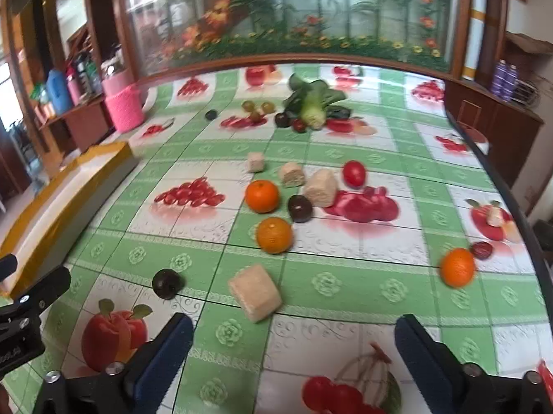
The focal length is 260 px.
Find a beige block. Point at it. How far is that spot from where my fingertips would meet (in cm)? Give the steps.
Where the fingertips would meet: at (294, 313), depth ≈ 12.9 cm
Beige block: at (251, 287), depth ≈ 16.9 cm
Ahead = object depth − fingertip depth = 16.9 − 12.9 = 4.0 cm
Right of the fingertips ≈ -2.8 cm
Down from the fingertips ≈ -0.7 cm
Distance = √(ahead² + right² + down²) = √(4.0² + (-2.8)² + (-0.7)²) = 4.9 cm
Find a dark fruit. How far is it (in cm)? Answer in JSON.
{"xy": [166, 283], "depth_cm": 18.7}
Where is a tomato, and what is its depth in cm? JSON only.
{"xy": [352, 169], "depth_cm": 26.4}
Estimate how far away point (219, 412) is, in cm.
13.9
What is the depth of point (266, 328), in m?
0.181
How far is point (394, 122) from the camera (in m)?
0.407
